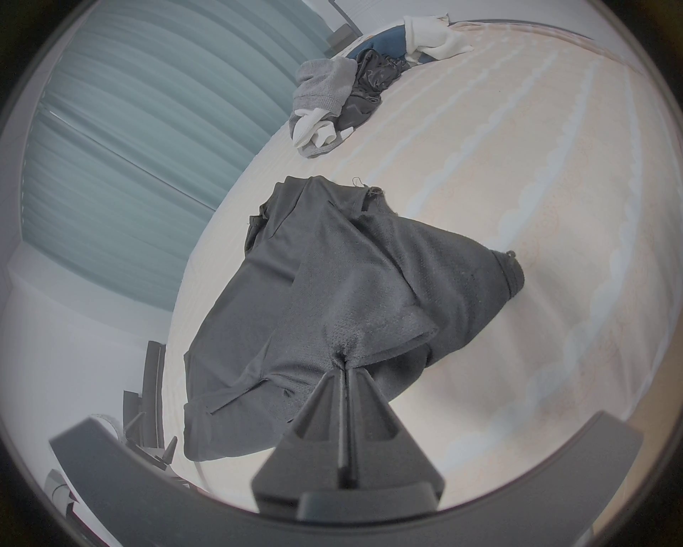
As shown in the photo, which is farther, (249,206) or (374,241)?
(249,206)

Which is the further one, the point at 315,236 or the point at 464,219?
the point at 315,236

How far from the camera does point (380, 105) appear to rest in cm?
26.7

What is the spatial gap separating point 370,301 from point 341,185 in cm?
17.9

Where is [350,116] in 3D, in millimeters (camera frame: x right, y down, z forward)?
(16, -265, 256)

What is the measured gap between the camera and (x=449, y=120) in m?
0.157

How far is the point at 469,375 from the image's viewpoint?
0.277ft

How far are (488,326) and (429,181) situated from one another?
0.130m

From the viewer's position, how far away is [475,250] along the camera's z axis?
0.087m

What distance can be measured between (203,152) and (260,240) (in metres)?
1.445

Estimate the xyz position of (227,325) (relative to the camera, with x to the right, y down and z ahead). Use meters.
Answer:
(-0.193, 0.088, 0.277)

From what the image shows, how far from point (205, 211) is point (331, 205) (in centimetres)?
172.1

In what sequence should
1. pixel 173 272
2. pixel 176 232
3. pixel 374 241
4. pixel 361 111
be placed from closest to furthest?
1. pixel 374 241
2. pixel 361 111
3. pixel 176 232
4. pixel 173 272

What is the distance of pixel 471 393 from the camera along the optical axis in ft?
0.260

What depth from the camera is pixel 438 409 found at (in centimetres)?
8.6

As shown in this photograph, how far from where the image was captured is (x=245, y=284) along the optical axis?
282 millimetres

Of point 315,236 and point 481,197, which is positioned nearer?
point 481,197

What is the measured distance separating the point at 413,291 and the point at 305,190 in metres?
0.223

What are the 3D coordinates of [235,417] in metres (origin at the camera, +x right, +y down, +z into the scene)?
(-0.141, 0.191, 0.185)

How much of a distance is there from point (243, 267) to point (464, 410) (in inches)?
13.37

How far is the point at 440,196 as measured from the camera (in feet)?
0.449

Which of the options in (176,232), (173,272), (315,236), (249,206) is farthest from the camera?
(173,272)

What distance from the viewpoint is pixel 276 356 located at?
15.6cm
